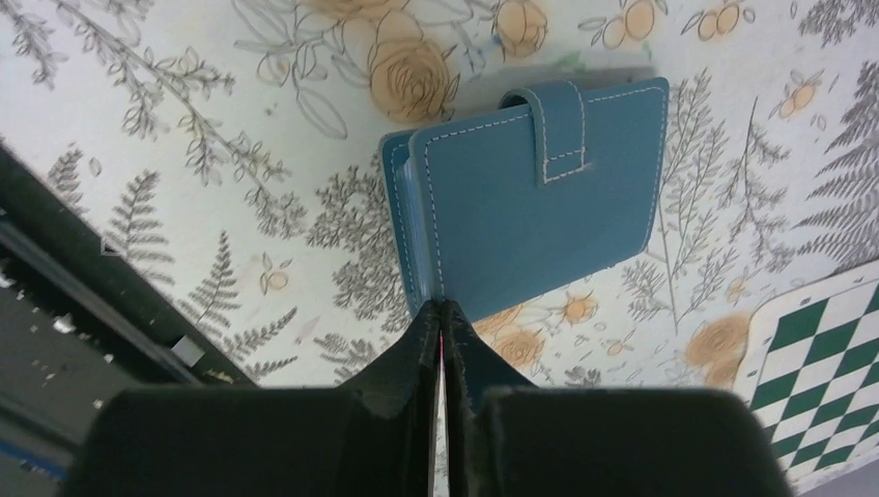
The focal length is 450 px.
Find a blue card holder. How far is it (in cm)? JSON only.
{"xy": [522, 183], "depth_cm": 14.6}
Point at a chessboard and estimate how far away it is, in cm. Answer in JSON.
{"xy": [806, 380], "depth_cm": 34.1}
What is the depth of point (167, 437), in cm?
3.2
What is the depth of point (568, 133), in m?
0.144
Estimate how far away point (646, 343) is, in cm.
26.1
